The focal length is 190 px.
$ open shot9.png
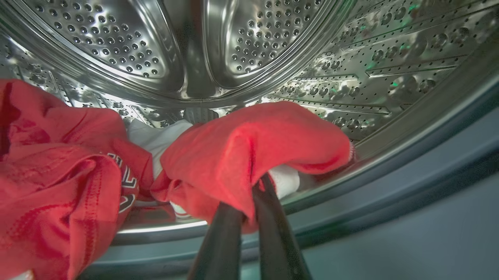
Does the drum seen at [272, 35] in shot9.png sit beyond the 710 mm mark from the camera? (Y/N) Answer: N
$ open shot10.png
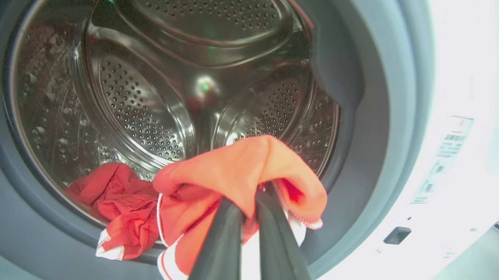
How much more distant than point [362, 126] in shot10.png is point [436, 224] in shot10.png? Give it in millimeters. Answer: The gap is 30 mm.
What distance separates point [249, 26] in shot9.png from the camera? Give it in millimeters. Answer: About 311 mm.
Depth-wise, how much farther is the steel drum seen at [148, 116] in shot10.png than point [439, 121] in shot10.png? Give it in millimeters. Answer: That's about 339 mm.
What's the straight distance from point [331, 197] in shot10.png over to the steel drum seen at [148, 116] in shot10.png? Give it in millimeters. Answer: Around 456 mm, point to point.
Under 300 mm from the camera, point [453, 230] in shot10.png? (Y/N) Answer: Y
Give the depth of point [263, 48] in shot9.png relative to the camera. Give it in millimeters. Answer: 334 mm from the camera.
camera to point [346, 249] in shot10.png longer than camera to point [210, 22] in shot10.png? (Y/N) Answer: N
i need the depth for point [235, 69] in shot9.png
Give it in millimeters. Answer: Approximately 353 mm.
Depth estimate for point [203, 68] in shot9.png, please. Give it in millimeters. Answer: That's 337 mm.
